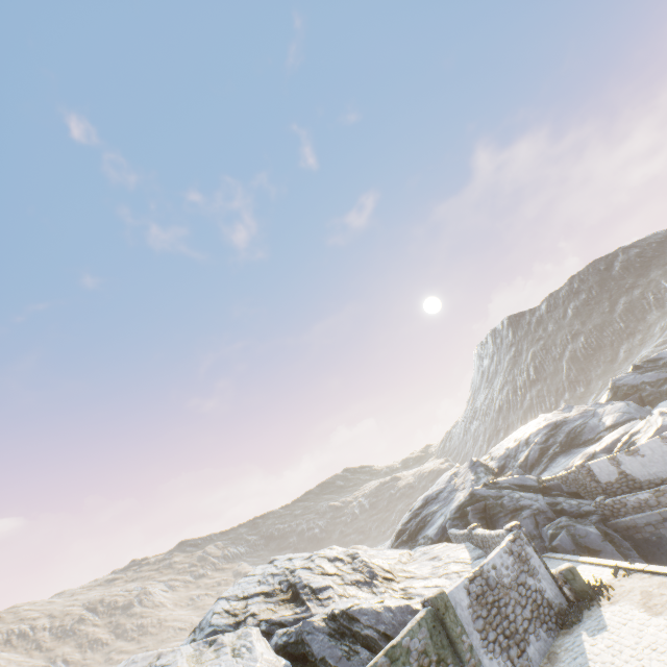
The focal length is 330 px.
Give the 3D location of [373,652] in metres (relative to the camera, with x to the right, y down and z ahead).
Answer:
(1.33, 10.55, 11.02)

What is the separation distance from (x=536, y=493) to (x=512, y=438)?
15.6 meters

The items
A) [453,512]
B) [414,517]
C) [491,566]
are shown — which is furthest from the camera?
[414,517]

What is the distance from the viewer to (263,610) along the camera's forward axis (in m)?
15.4

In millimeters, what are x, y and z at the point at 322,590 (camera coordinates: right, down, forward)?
(-532, 12481, 16203)

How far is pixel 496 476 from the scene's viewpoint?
3216 centimetres

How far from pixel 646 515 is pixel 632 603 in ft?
31.8

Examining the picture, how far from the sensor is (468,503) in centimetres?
2477

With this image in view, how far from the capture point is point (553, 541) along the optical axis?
19.7 meters

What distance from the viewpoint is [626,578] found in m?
13.1

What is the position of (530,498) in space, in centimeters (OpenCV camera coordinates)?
(1322, 1106, 2233)

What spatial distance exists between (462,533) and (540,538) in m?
4.49

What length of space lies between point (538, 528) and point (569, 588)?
8.64m

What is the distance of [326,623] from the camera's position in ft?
39.4

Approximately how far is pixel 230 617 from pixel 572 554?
18437mm

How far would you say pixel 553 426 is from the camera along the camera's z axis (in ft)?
110

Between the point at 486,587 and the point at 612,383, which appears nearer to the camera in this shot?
the point at 486,587

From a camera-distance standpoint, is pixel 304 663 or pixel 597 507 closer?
pixel 304 663

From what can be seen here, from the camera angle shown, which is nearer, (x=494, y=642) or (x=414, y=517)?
(x=494, y=642)

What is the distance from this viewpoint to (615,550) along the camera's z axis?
60.0 feet

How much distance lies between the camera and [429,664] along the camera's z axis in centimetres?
939

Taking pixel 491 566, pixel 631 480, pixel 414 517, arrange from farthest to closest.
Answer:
pixel 414 517, pixel 631 480, pixel 491 566

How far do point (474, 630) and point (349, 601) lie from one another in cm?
506
